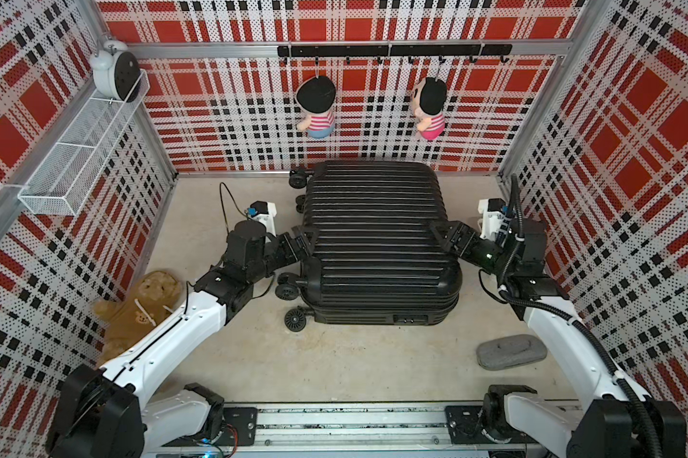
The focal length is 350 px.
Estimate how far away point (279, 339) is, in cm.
87.5
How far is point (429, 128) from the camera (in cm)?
100.1
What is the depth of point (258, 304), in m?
0.930
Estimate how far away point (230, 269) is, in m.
0.627
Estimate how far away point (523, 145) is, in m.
1.138
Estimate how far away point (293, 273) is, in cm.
78.5
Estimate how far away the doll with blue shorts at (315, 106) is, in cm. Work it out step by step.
True size ≈ 9.8 cm
Edges: (297, 106), (333, 106)
Size in pixels = 333 - 297 = 36 px
Distance from the camera = focal length · true size / size in pixels = 350 · 9.8 / 36 = 95.3 cm
